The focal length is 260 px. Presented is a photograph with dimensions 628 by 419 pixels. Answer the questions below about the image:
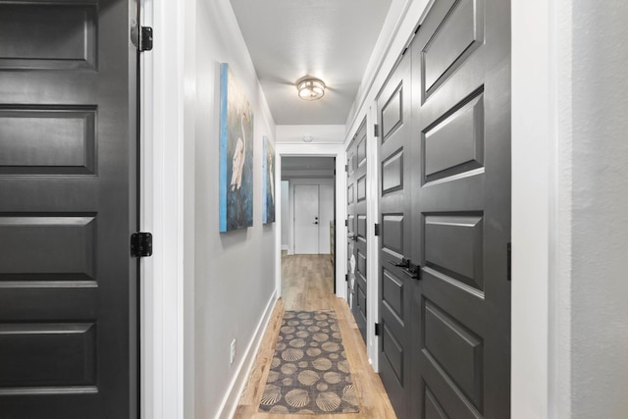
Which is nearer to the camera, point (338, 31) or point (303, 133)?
point (338, 31)

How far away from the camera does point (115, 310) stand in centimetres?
87

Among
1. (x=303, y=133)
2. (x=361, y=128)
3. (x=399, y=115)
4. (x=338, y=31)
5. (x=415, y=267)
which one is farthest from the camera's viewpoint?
(x=303, y=133)

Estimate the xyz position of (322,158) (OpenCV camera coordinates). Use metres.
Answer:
(0.19, -1.14, 5.79)

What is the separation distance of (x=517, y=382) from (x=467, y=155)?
0.61 m

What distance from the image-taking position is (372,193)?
6.87 ft

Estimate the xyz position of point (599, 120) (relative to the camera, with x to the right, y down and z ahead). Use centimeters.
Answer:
(55, -17, 50)

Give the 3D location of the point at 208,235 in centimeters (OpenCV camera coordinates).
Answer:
(-51, 12, 126)

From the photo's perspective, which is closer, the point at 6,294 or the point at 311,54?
the point at 6,294

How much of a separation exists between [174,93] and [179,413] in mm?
1164

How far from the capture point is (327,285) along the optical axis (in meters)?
4.38

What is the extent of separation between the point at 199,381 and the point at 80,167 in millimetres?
965

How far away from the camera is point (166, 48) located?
0.95 m

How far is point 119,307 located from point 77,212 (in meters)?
0.35

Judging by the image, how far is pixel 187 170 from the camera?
3.30 feet

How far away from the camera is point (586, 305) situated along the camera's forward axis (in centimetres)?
50

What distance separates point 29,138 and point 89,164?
8.4 inches

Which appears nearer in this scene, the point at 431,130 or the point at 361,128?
the point at 431,130

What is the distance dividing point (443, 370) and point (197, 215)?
1.17m

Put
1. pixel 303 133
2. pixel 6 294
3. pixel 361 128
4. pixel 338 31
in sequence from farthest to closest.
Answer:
1. pixel 303 133
2. pixel 361 128
3. pixel 338 31
4. pixel 6 294

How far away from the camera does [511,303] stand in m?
0.63

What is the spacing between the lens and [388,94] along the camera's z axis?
1717 millimetres

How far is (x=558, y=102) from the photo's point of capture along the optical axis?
0.51 m
